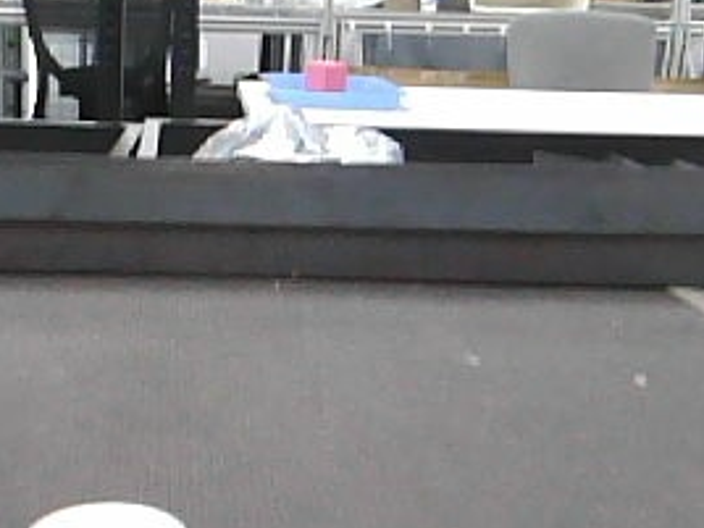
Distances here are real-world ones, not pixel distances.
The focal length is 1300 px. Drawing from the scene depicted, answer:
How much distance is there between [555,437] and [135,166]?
0.40 metres

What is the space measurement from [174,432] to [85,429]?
0.04 metres

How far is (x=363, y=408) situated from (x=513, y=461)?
0.09 meters

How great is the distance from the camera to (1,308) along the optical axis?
2.729 feet

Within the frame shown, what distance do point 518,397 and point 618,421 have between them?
0.06m

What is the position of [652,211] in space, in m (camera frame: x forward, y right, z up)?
(0.999, 0.221, 0.039)

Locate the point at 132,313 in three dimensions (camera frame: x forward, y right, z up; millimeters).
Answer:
(837, -143, -33)

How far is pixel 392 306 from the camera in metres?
0.88

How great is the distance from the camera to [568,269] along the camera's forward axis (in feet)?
3.31

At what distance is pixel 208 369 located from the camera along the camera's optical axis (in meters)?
0.75

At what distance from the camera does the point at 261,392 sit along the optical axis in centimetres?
71.4

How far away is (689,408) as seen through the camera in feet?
2.37

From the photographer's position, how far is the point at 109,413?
2.200ft

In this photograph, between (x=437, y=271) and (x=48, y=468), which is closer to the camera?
(x=48, y=468)

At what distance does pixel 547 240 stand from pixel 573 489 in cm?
41.4

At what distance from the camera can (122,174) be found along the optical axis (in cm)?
92.5

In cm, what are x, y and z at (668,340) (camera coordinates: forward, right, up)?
(83.6, 19.5, -4.8)

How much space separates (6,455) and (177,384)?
129 millimetres

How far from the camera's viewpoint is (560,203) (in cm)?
98.7
